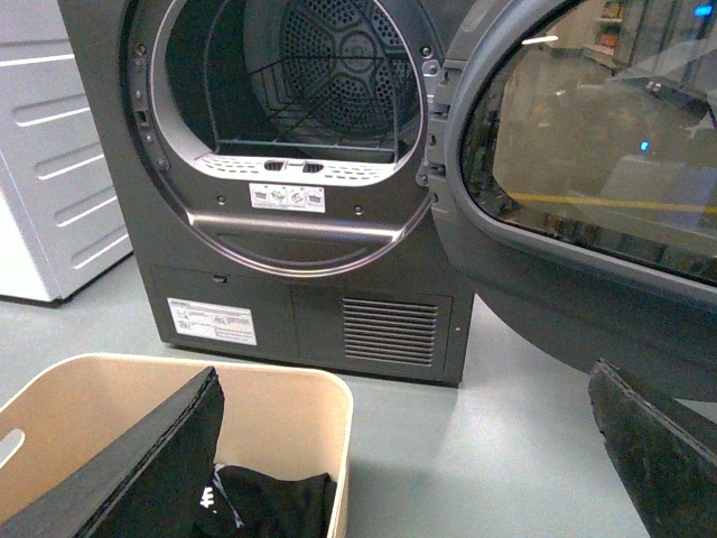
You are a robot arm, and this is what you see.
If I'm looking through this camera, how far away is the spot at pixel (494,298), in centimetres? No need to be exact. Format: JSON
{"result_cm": 56}
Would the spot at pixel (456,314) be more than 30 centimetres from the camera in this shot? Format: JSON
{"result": true}
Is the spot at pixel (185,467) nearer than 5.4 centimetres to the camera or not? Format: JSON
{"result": false}
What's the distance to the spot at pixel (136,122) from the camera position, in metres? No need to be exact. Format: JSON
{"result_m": 0.68}
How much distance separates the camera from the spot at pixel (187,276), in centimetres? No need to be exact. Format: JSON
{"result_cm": 78}
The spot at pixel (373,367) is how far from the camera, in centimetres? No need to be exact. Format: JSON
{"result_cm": 80}
